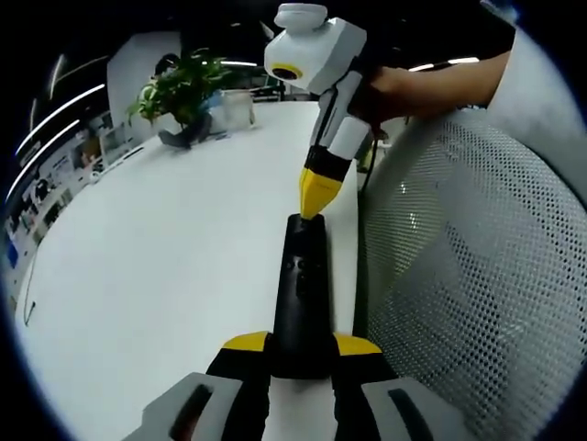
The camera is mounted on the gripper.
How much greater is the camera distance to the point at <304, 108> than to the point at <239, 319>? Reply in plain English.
724 millimeters behind.

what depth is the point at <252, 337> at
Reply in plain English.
The camera is 91 millimeters from the point at <252, 337>.

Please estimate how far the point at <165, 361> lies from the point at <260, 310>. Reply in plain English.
Roughly 93 millimeters.

